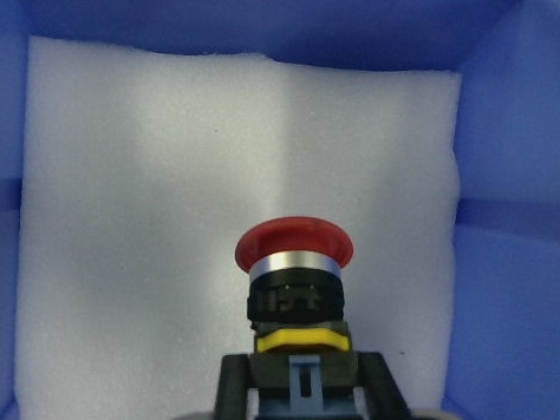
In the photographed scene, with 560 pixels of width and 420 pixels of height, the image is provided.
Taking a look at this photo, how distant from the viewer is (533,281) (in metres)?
0.19

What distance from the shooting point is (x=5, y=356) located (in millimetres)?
203

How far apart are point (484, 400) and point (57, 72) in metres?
0.21

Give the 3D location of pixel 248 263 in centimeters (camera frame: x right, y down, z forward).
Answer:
(-1.0, 1.7, 17.3)

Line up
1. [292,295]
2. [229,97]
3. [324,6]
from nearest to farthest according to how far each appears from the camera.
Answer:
[292,295] → [324,6] → [229,97]

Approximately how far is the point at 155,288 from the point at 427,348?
0.392 feet

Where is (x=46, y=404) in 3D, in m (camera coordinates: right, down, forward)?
(-0.092, 0.077, 0.217)

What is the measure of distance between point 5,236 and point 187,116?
82 mm

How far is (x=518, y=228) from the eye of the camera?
20.2 cm

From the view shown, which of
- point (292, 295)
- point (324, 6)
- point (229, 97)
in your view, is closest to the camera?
point (292, 295)

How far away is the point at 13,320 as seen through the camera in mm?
211

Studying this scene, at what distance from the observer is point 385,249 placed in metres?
0.24

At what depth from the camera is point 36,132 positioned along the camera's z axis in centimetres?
20.9

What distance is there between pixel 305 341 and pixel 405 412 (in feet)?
0.10

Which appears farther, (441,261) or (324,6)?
(441,261)

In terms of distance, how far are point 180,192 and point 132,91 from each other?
0.147 feet

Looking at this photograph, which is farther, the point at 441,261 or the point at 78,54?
the point at 441,261

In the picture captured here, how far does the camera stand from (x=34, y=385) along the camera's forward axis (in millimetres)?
216

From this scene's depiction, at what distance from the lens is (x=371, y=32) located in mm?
212

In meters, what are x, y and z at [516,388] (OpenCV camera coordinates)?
(0.085, 0.064, 0.200)

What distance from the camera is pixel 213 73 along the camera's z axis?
8.62 inches

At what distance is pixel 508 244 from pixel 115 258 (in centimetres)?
15.2

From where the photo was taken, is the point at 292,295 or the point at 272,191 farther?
the point at 272,191
